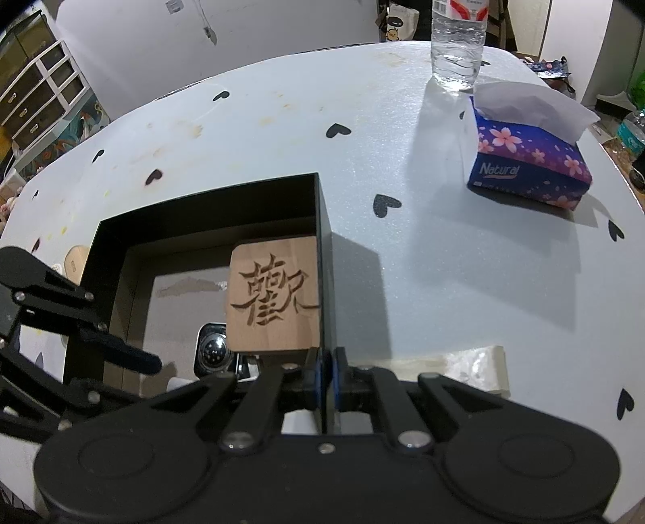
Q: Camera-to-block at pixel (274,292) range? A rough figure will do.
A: ~0.19 metres
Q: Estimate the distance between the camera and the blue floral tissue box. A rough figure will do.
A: ~0.19 metres
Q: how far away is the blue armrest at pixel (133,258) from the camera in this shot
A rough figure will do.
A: I can't find the blue armrest in this picture.
